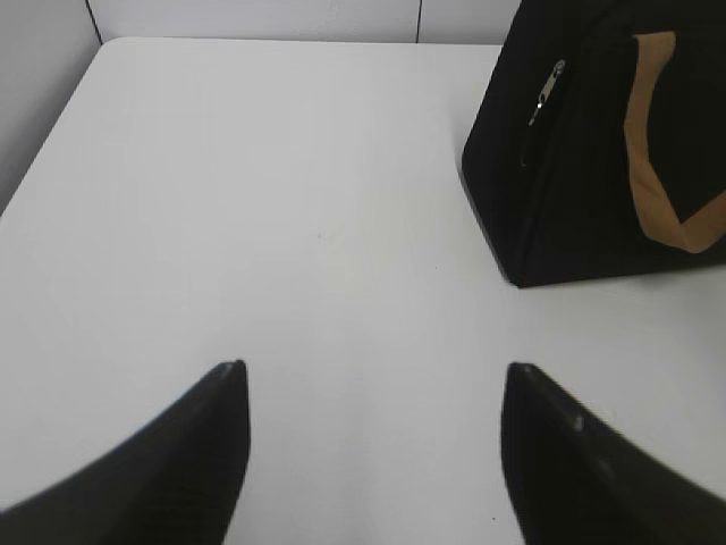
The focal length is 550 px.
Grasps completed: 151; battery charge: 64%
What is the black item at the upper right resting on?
A white surface
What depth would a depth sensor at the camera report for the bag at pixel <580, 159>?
31.7 cm
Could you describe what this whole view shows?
A mostly bare white surface fills the view, with a black item that looks like a fabric bag or bin at the upper right. It has a small silvery zip pull on its side and a curved tan strip. Two dark, blurry gripper fingers poke in from the bottom corners.
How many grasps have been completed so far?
So far, 151 grasps have been completed.
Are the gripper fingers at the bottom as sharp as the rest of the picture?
No, the fingers look blurry while the things farther away are clearer.
